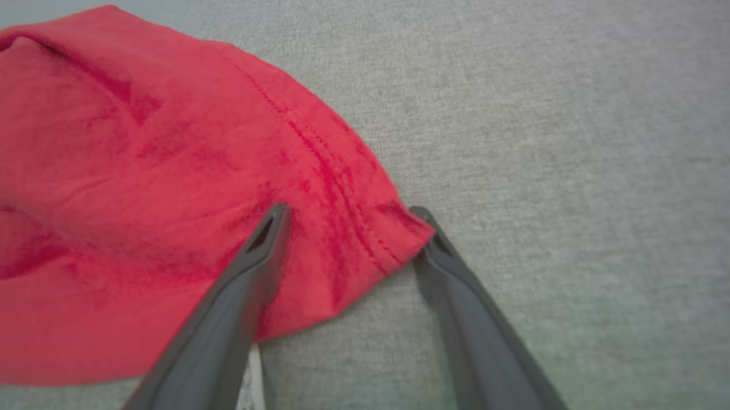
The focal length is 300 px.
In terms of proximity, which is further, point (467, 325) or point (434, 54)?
point (434, 54)

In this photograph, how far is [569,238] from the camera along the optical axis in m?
0.087

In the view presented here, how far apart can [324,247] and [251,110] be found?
0.212 ft

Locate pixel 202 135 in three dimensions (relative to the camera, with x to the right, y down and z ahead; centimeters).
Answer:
(-6.0, -2.6, 10.7)

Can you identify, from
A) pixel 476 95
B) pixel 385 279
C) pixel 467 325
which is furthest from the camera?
pixel 476 95

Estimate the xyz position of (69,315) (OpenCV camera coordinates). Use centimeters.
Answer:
(-10.1, 3.8, 9.4)

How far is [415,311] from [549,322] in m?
0.034

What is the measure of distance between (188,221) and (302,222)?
0.038 metres

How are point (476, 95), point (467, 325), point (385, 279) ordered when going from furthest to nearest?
point (476, 95), point (385, 279), point (467, 325)

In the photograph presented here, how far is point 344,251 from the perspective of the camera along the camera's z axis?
0.094 m

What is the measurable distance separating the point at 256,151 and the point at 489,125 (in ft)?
0.285

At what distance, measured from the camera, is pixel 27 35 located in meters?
0.104

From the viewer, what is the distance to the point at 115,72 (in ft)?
0.349

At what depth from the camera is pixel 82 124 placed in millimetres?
102

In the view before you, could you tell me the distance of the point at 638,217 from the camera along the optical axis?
0.285ft

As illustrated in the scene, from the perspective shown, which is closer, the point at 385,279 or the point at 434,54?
the point at 385,279

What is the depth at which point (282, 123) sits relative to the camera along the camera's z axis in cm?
11.7

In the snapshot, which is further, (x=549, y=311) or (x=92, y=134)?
(x=92, y=134)

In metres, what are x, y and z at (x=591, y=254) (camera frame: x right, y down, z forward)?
(0.063, 0.014, 0.084)

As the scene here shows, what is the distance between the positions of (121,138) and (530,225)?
0.146m

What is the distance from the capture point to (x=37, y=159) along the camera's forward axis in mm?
93

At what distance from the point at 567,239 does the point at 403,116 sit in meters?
0.069

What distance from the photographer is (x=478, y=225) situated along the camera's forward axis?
0.093 meters
